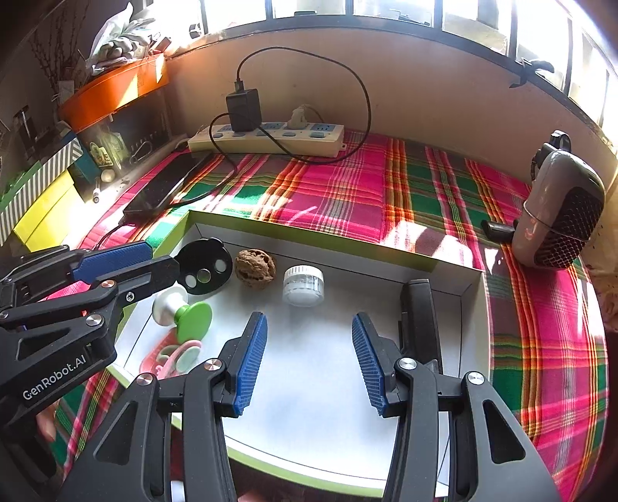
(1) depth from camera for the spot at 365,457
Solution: Roughly 10.0 centimeters from the viewpoint.
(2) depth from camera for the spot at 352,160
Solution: Roughly 30.1 centimeters from the viewpoint.
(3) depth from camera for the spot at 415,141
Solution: Roughly 35.2 centimeters from the viewpoint.
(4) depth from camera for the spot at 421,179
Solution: Roughly 27.4 centimeters from the viewpoint.
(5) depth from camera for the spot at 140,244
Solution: Roughly 12.8 centimeters from the viewpoint.
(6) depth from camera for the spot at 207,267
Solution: Roughly 16.7 centimeters from the viewpoint.
